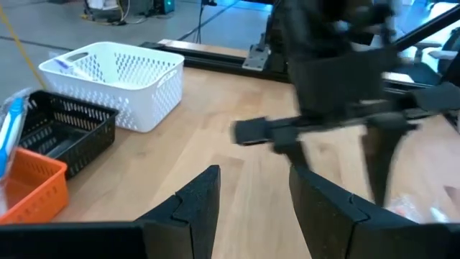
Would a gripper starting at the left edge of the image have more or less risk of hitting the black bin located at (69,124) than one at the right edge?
more
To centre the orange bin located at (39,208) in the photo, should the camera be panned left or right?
left
